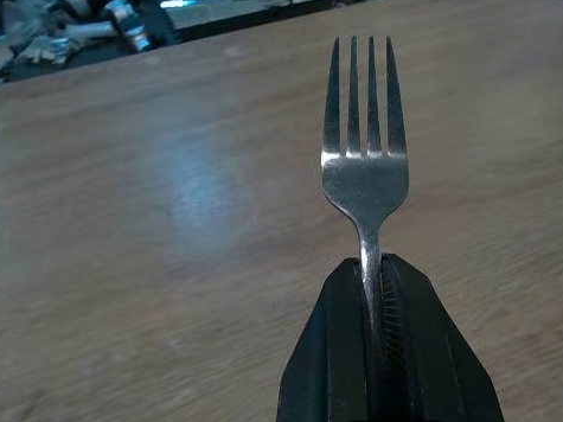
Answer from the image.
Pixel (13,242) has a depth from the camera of 280 mm.
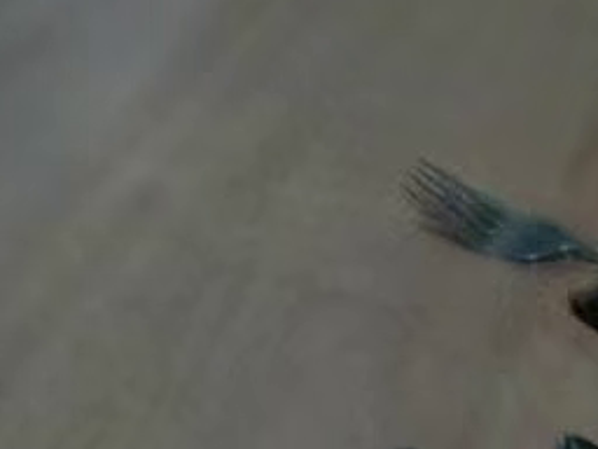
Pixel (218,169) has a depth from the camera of 373 mm.
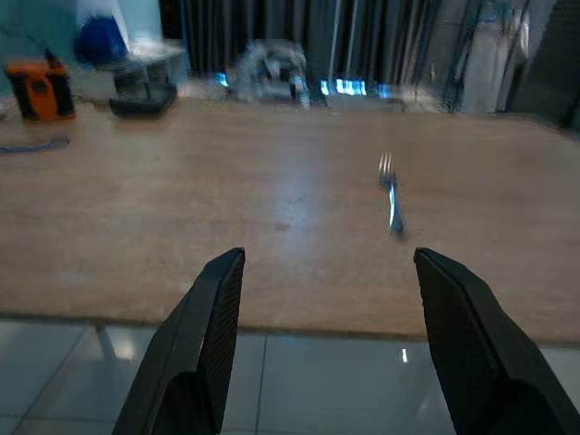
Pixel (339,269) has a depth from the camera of 304 mm.
